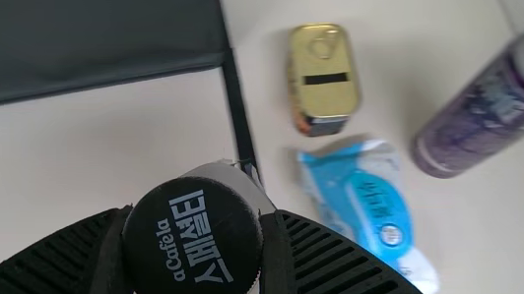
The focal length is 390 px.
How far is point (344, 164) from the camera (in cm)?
33.5
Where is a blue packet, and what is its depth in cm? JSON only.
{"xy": [372, 205], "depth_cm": 30.4}
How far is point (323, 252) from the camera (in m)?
0.097
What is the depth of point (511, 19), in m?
0.417
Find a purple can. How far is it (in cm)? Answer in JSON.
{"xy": [481, 110], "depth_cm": 27.3}
